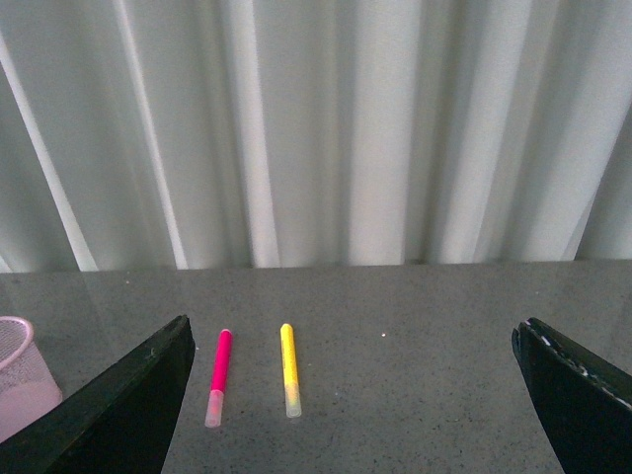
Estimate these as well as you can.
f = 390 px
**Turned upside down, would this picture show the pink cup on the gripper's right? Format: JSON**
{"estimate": "yes"}

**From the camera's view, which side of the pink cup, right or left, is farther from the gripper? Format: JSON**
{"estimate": "left"}

